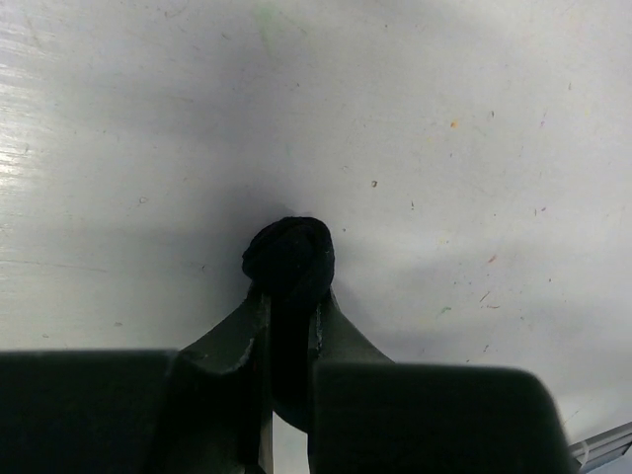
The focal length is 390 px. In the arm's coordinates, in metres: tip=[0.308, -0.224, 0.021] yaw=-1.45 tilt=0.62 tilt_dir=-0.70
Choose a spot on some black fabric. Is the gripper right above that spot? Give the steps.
Black fabric: at (288, 257)
Going straight down, the gripper lands at: (284, 268)
Gap right in the picture ≈ -0.009 m
Gap up in the picture ≈ 0.020 m
Picture right, in the arm's axes = (cos(yaw), sin(yaw)) = (cos(-1.45), sin(-1.45)) = (0.121, -0.993)
Picture up, in the arm's axes = (-sin(yaw), cos(yaw)) = (0.993, 0.121)
Move = gap right × picture right + gap up × picture up = -0.009 × (0.121, -0.993) + 0.020 × (0.993, 0.121) = (0.019, 0.011) m
Target = tip + move = (0.308, -0.224) + (0.019, 0.011) = (0.327, -0.213) m
Distance to move = √(0.019² + 0.011²) = 0.022 m
Lined up (within 0.02 m)? 0.022 ≥ 0.02, so no
